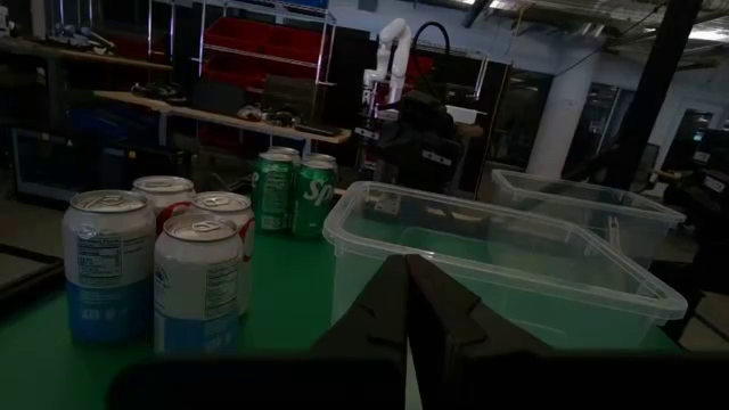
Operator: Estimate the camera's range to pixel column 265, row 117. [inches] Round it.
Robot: 105
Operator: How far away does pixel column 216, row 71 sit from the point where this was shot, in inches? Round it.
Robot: 143
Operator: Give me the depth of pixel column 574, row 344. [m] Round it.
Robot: 0.26
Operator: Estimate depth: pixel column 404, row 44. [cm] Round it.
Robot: 258
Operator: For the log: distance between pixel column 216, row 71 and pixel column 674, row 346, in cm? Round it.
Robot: 399
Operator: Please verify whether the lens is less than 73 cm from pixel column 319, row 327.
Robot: Yes.
